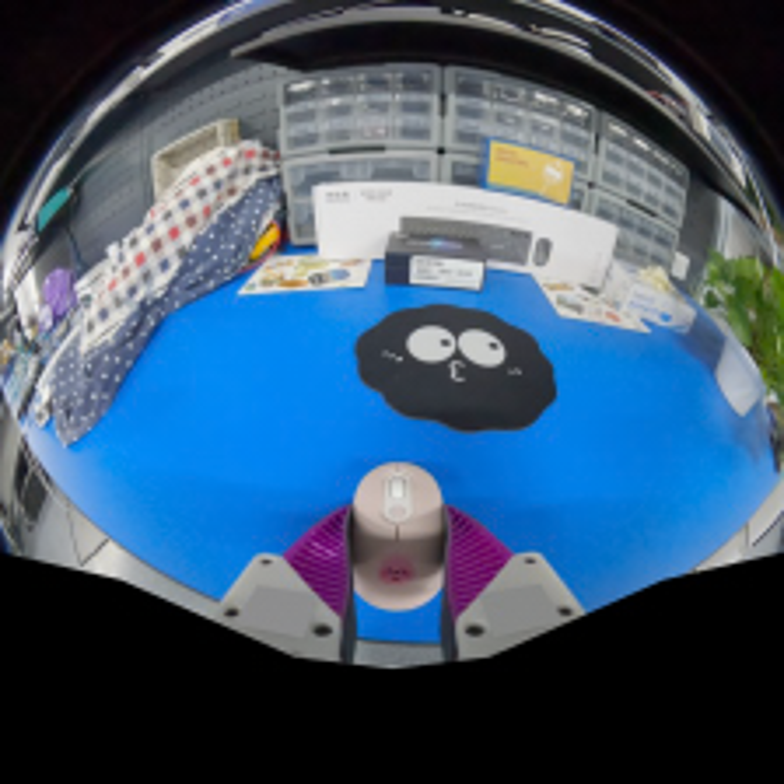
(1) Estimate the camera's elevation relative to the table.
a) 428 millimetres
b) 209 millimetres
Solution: b) 209 millimetres
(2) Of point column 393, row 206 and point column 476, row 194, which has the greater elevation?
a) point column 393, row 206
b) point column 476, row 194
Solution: b) point column 476, row 194
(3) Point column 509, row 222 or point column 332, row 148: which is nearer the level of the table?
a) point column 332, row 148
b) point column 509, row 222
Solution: b) point column 509, row 222
